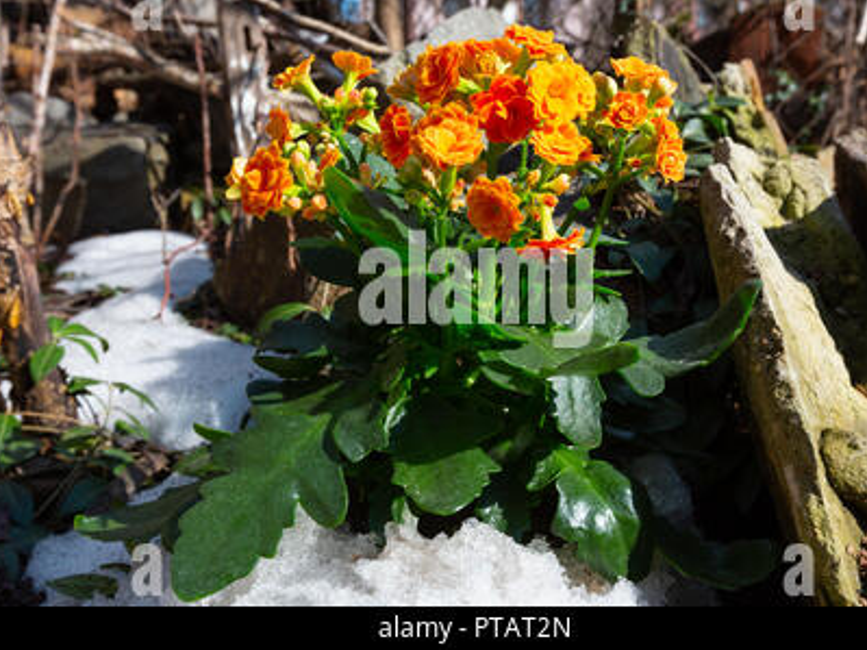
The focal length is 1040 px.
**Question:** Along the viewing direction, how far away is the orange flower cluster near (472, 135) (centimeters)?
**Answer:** 39.6 cm

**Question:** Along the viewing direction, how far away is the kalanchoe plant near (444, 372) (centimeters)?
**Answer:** 45.4 cm

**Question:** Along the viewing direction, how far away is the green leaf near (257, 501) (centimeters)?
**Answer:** 41.3 cm

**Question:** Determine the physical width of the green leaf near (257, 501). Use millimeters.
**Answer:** 55 mm

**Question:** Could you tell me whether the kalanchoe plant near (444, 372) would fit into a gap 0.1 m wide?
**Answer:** no

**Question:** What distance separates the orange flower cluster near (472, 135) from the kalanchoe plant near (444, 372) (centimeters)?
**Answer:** 11.1 cm

